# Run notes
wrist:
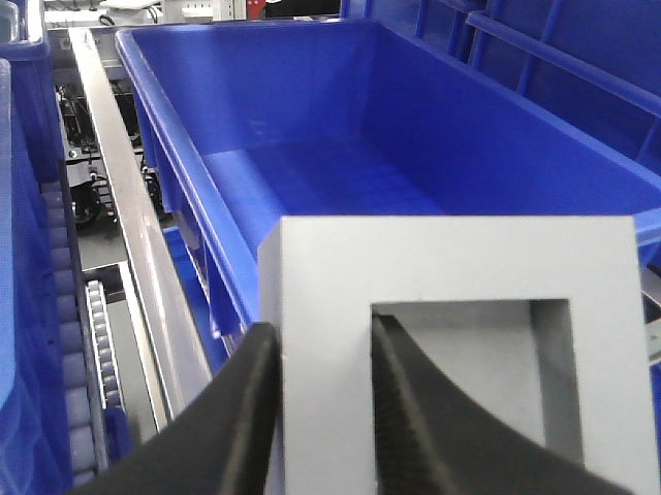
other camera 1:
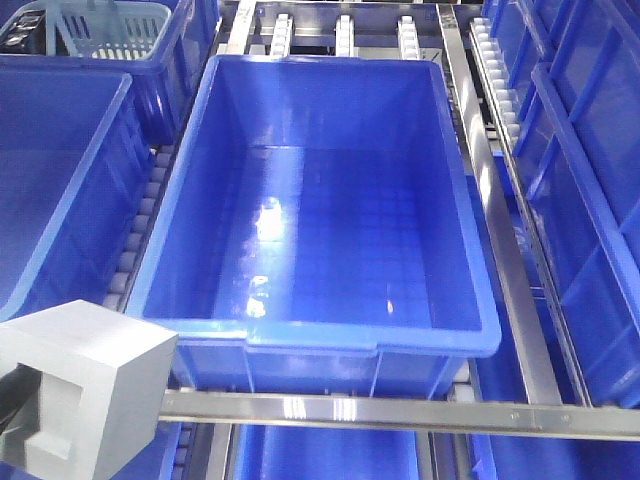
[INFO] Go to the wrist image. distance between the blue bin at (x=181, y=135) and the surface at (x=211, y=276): 113 millimetres
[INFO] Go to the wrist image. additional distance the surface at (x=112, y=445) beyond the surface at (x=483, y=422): 315 millimetres
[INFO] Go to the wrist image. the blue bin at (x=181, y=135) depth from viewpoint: 394 millimetres
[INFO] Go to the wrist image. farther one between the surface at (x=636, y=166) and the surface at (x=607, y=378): the surface at (x=636, y=166)
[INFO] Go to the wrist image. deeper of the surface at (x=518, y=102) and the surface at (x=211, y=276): the surface at (x=518, y=102)
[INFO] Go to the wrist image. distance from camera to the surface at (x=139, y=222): 465 millimetres
